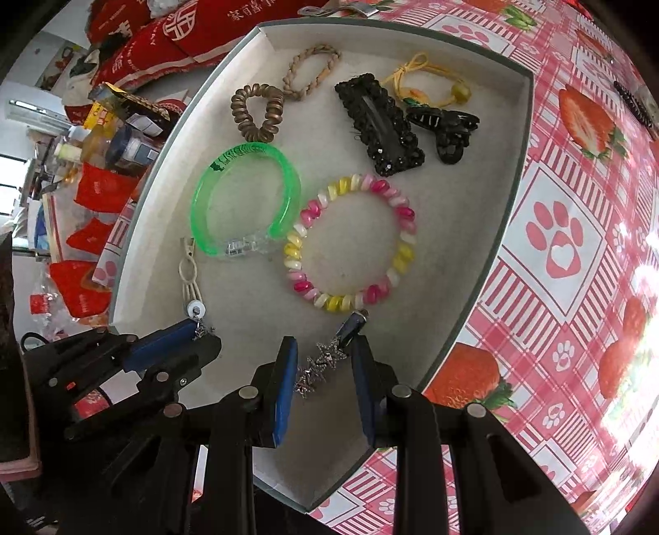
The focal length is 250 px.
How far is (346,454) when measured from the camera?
0.124 meters

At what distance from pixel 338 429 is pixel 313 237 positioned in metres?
0.110

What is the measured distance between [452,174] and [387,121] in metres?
0.045

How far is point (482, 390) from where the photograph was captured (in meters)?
0.109

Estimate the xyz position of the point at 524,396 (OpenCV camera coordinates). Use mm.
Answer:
(116, 66, 100)

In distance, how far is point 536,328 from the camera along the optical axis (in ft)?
0.329

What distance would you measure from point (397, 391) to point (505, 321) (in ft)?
0.259

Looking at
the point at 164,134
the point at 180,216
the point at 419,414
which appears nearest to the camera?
the point at 419,414

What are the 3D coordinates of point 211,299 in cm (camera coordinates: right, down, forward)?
(-7.3, 1.2, 15.6)

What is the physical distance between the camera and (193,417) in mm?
68

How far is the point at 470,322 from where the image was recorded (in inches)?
4.48

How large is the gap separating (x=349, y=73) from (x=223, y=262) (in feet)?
0.510

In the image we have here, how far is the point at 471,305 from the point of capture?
83 mm

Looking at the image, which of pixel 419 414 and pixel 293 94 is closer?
pixel 419 414

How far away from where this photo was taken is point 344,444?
126 millimetres

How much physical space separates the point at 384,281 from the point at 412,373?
0.049 meters

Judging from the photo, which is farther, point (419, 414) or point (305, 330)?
point (305, 330)

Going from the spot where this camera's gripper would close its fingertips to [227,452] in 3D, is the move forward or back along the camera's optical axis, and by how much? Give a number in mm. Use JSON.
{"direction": "back", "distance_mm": 77}

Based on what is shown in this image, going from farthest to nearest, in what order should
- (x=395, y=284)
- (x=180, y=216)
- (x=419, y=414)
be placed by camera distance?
(x=180, y=216), (x=395, y=284), (x=419, y=414)

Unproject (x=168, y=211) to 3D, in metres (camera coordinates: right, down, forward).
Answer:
(-0.124, -0.057, 0.172)

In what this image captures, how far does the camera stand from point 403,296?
12.0 centimetres

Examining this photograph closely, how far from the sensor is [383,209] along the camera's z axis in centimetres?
12.3

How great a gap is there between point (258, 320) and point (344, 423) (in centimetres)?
7.8

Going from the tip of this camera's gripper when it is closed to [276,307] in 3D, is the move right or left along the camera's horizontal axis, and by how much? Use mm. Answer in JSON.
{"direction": "left", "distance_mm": 27}

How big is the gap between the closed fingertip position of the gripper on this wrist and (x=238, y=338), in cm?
5.6

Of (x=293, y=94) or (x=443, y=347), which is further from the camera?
(x=293, y=94)

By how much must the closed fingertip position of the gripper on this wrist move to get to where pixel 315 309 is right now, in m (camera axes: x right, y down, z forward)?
(-0.005, -0.022, 0.004)
